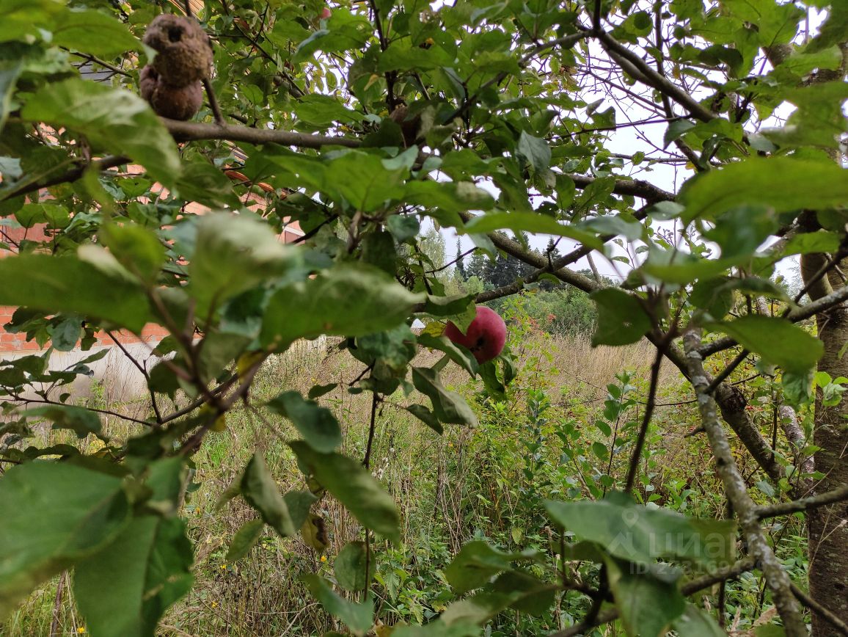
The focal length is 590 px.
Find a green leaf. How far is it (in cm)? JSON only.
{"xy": [646, 531], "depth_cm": 25.9}
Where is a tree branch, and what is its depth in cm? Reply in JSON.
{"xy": [251, 136], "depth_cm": 42.1}
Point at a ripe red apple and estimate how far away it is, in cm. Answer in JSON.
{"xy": [481, 334], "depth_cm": 69.2}
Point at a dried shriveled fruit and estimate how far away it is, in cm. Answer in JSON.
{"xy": [179, 49], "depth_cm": 40.4}
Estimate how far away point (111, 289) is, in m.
0.23
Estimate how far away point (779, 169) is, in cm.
23.0
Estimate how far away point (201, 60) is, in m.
0.41
